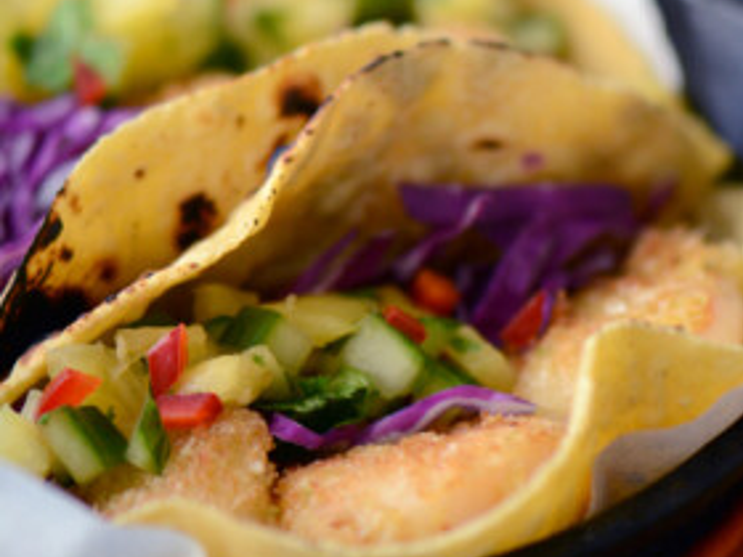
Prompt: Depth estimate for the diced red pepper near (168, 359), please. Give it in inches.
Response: Depth: 14.9 inches.

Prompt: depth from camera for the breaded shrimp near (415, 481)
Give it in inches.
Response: Close to 14.3 inches.

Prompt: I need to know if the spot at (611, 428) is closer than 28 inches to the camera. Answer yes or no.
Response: Yes

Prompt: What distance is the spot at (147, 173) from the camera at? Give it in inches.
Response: Depth: 15.9 inches.

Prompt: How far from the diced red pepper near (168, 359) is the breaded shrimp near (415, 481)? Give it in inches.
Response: Just about 1.7 inches.

